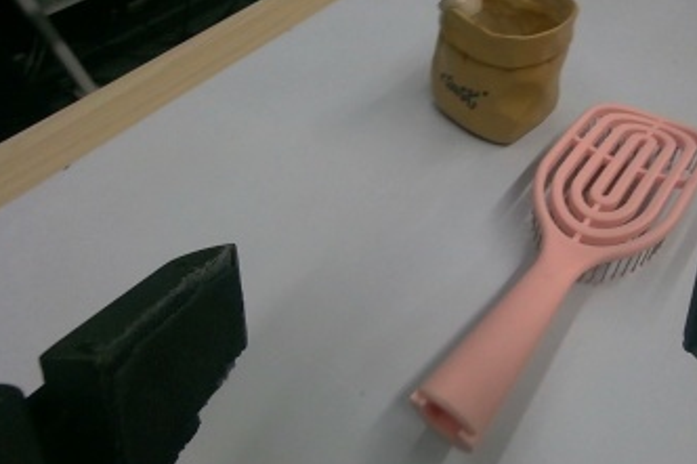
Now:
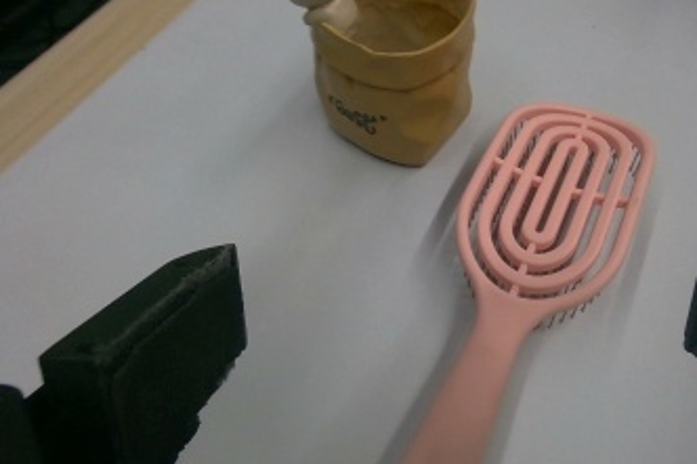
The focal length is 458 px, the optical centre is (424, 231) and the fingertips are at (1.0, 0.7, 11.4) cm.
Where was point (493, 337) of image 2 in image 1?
[552, 268]
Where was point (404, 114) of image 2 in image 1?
[503, 91]
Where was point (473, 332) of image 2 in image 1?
[534, 265]
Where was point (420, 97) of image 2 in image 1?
[519, 79]
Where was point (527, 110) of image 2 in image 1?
[606, 107]
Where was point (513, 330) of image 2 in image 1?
[571, 267]
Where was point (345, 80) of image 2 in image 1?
[460, 57]
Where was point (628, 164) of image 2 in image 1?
[690, 157]
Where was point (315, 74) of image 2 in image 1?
[434, 57]
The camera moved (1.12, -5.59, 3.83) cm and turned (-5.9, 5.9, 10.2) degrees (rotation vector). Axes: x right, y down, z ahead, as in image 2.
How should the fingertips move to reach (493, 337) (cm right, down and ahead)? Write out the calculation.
Match in image 1: (552, 268)
Lens distortion: small
With the camera's turn undone = (552, 268) rotated by (5.9, -5.9, -10.2) degrees = (503, 202)
Parallax in y = 202 - 337 = -135 px
Pixels from centre = 202 - 231 = -29 px
Depth = (focal length · move down - pixels from centre · move ahead) / parallax = (458 · (-5.59) - (-29) · 3.83) / (-135) = (-2560.22 - (-111.07)) / (-135) = -2449.15 / (-135) = 18.1 cm
Right of the camera = (x - centre x) · depth / focal length = (493 - 424) · 18.1 / 458 = 2.7 cm
Down from the camera = (y - centre y) · depth / focal length = (337 - 231) · 18.1 / 458 = 4.2 cm
From the fingertips = (right, down, depth) - fingertips = (2.7, 4.2, 18.1) - (1.0, 0.7, 11.4) = (1.7, 3.5, 6.7) cm
If I closed now, would that point be between the fingertips? no
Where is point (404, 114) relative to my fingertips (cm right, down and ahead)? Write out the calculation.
Match in image 1: (503, 91)
Lens distortion: small
With the camera's turn undone = (503, 91) rotated by (5.9, -5.9, -10.2) degrees = (427, 31)
Parallax in y = 31 - 114 = -83 px
Pixels from centre = 31 - 231 = -200 px
Depth = (focal length · move down - pixels from centre · move ahead) / parallax = (458 · (-5.59) - (-200) · 3.83) / (-83) = (-2560.22 - (-766)) / (-83) = -1794.22 / (-83) = 21.6 cm
Right of the camera = (x - centre x) · depth / focal length = (404 - 424) · 21.6 / 458 = -0.9 cm
Down from the camera = (y - centre y) · depth / focal length = (114 - 231) · 21.6 / 458 = -5.5 cm
From the fingertips = (right, down, depth) - fingertips = (-0.9, -5.5, 21.6) - (1.0, 0.7, 11.4) = (-1.9, -6.2, 10.2) cm
If I closed now, would that point be between the fingertips? no
